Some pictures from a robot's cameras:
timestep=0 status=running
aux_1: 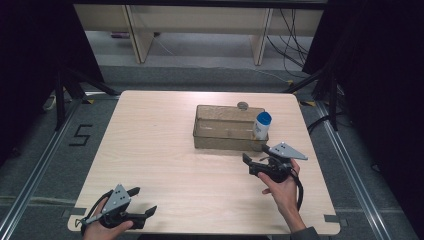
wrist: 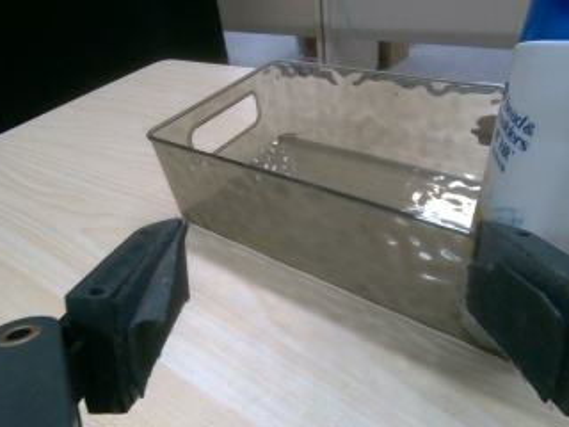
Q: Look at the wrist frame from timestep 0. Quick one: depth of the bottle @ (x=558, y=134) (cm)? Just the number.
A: 12.2
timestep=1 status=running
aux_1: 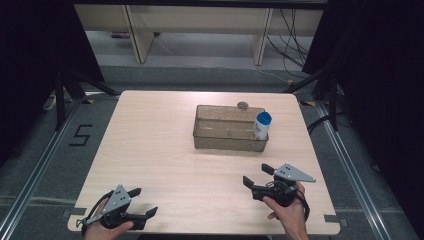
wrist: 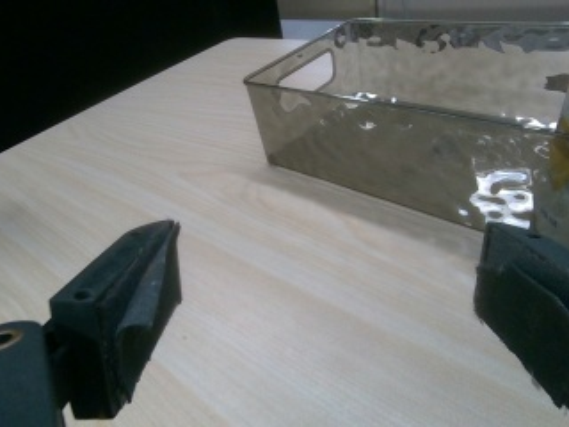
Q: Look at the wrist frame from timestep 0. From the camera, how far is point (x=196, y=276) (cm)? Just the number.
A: 26.5
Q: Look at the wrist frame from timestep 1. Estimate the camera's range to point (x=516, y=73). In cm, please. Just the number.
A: 31.2
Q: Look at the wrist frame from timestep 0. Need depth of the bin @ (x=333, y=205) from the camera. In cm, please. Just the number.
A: 19.4
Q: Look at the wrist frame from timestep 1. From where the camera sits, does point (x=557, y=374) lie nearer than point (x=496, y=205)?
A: Yes
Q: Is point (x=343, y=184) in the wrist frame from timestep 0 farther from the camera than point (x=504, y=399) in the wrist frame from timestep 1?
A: Yes
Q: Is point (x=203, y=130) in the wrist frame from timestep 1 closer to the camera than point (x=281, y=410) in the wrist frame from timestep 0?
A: No
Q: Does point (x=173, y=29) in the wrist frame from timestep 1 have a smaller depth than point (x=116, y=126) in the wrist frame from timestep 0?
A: No
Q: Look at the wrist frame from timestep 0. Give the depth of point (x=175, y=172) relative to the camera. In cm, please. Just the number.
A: 26.9
